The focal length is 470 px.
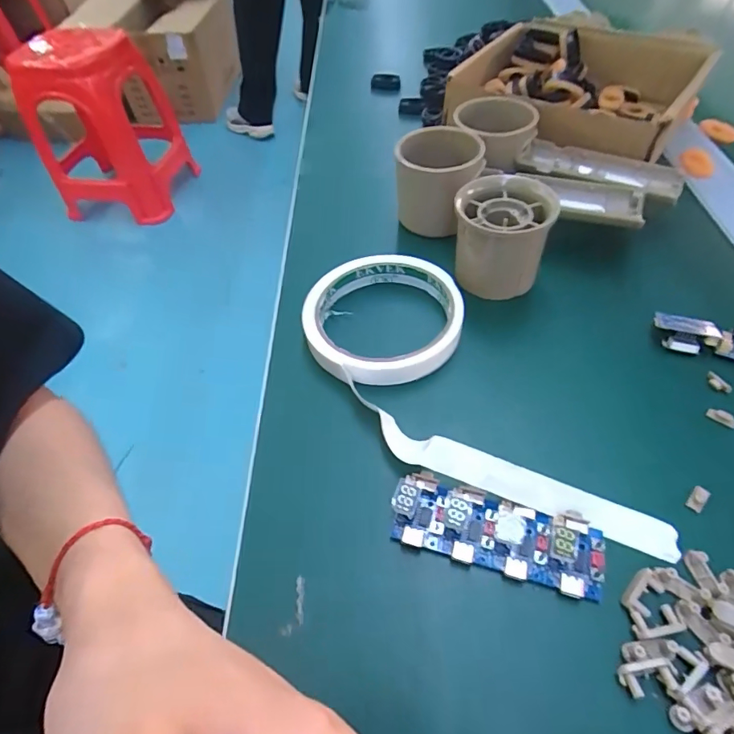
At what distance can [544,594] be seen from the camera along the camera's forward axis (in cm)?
19.4

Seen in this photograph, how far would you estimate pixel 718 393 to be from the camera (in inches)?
9.53

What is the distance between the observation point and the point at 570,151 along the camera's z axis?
337 mm

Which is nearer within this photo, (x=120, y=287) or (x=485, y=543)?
(x=485, y=543)

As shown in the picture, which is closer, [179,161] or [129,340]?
[179,161]

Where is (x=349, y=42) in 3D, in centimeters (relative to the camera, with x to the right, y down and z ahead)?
(-2.6, -49.1, 71.7)

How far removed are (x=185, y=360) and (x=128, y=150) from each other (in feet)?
2.726

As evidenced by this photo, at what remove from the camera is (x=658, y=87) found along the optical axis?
399mm

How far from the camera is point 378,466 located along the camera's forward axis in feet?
0.753

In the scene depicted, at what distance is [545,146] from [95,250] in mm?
1801

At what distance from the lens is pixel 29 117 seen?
130.1cm

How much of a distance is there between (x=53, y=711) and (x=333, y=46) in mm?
865

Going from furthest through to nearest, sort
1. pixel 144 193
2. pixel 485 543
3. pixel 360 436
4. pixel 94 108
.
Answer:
1. pixel 144 193
2. pixel 94 108
3. pixel 360 436
4. pixel 485 543

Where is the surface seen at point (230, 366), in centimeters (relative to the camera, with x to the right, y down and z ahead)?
(-55.7, -0.2, 193.4)

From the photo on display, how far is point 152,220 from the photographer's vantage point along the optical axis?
1.504 meters

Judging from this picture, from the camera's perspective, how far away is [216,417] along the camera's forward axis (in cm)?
200.4

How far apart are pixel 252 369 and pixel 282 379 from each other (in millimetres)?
1687

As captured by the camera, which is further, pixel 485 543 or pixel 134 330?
pixel 134 330

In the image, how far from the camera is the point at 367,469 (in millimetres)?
231

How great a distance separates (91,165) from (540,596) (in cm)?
191.2

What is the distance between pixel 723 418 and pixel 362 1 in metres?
0.719

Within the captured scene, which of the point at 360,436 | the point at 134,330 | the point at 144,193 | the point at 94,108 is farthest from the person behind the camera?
the point at 134,330

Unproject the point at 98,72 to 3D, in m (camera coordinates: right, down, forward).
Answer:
(-0.682, -0.748, 1.202)
